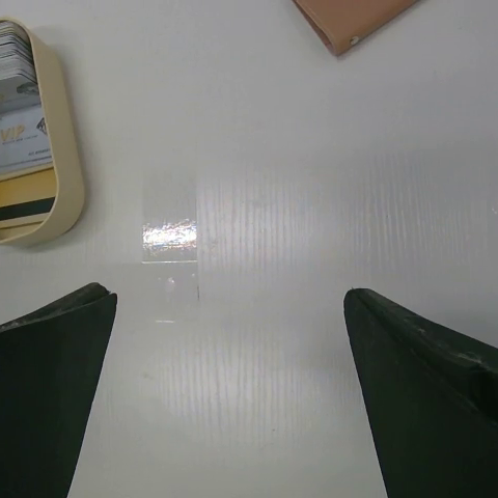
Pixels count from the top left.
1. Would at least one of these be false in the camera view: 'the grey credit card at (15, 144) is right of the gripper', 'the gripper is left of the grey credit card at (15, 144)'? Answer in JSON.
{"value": "yes"}
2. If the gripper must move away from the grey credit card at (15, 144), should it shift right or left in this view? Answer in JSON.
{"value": "right"}
